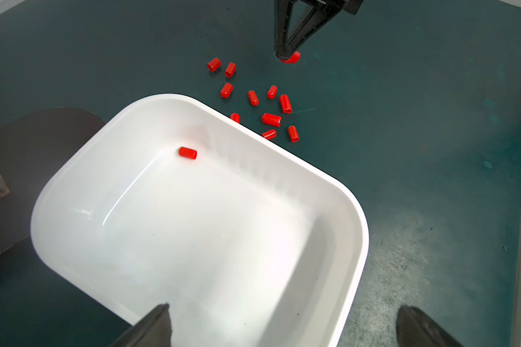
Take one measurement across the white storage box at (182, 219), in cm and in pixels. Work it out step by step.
Physical size: about 24.5 cm
Opposite edges: (78, 151), (343, 324)
Apparent size = sqrt((343 - 78)^2 + (324 - 151)^2) = 316 px
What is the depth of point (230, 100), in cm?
31.1
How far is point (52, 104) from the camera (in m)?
0.272
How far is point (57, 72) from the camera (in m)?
0.288
